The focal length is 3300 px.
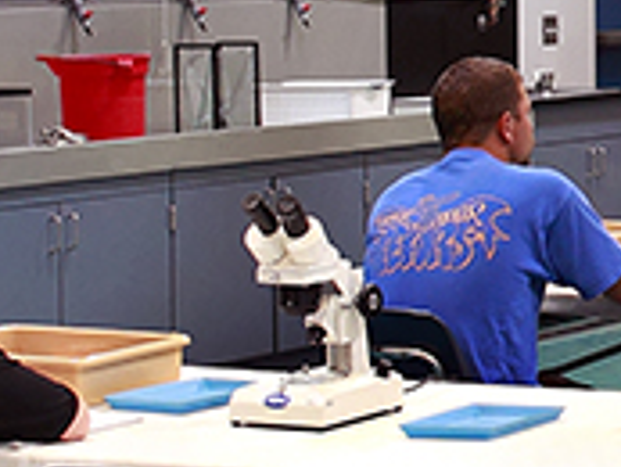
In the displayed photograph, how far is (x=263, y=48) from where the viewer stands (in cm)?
1060

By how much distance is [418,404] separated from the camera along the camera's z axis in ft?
16.1

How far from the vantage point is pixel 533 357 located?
229 inches

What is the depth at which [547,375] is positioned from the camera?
647cm

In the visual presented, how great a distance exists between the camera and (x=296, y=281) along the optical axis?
15.5ft

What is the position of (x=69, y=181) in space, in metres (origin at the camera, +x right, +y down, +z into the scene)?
(-0.61, -0.14, 8.84)

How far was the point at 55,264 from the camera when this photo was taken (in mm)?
8798

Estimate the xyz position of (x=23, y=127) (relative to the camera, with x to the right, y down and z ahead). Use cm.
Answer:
(-80, -30, 959)

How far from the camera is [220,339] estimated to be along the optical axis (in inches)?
374

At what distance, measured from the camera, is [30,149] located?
8.71m

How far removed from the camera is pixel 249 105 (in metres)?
10.2
